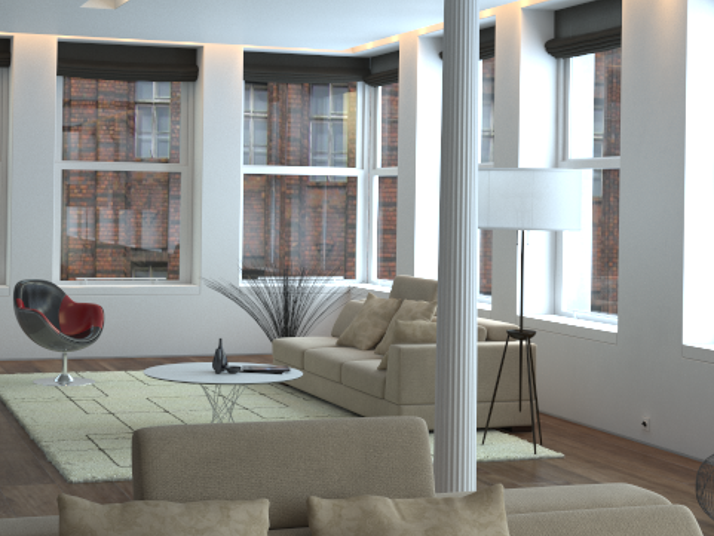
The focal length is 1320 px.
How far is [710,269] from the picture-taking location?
8285mm

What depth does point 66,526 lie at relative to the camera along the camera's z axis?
302cm

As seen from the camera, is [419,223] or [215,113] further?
[215,113]

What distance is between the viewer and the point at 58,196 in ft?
40.7

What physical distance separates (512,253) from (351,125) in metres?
3.85

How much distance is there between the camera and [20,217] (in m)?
12.0

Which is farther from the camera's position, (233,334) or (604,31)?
(233,334)

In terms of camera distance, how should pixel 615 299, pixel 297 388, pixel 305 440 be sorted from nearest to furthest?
1. pixel 305 440
2. pixel 615 299
3. pixel 297 388

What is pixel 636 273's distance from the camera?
8.67m

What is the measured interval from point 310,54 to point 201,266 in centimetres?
245

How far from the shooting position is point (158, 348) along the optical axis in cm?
1253

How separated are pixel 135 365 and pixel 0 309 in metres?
1.38

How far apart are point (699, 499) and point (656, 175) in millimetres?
2622

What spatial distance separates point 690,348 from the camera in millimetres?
8150

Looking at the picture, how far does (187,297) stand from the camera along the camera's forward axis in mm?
12611

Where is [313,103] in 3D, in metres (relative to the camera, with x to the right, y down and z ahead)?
(-0.44, -1.68, 13.38)

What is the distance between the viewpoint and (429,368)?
860 centimetres

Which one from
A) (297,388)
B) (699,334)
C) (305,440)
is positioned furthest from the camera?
(297,388)

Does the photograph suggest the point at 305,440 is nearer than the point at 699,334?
Yes

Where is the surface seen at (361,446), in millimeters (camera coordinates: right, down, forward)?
(9, 456, 3423)

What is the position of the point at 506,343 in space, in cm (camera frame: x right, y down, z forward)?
(92, 46, 825)

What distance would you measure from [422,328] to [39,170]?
4.91 metres

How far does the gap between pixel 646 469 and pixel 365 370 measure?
2.10m
